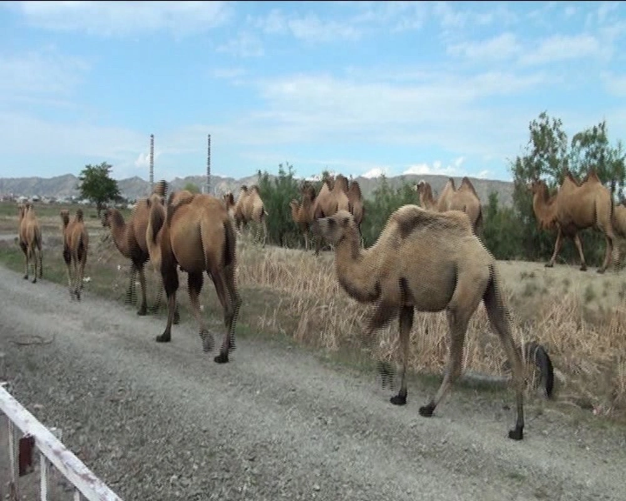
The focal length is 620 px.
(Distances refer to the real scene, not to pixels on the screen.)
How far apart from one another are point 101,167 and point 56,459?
62209 millimetres

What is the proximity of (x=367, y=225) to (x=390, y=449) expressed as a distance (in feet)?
44.8

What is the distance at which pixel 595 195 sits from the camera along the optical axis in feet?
42.1

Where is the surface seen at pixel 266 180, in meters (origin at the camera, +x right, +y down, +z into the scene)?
(-1.74, -2.60, 23.14)

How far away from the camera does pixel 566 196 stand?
43.9 ft

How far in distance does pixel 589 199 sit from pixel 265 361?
8.49m

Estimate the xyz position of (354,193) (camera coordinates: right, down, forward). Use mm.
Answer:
(1117, -1520, 16656)

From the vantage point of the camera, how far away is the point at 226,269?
7.84 meters

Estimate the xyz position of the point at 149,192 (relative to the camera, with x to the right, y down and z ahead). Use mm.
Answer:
(-2926, -1039, 11141)

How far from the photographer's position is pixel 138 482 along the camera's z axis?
4.57m

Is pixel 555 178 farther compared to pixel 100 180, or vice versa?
pixel 100 180

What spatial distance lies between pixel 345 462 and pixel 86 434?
2.27 metres

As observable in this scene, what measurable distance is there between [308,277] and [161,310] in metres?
2.98

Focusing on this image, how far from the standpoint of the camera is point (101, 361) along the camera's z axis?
300 inches

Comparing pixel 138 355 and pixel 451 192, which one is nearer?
pixel 138 355

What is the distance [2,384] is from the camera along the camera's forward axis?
391 cm

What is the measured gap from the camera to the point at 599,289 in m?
11.0

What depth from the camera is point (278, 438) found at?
539 centimetres

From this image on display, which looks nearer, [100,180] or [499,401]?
[499,401]

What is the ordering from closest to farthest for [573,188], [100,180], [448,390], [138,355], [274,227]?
1. [448,390]
2. [138,355]
3. [573,188]
4. [274,227]
5. [100,180]

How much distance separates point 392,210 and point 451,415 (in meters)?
11.3

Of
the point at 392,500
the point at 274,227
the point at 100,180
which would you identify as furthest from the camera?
the point at 100,180

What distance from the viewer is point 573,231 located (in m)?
13.7
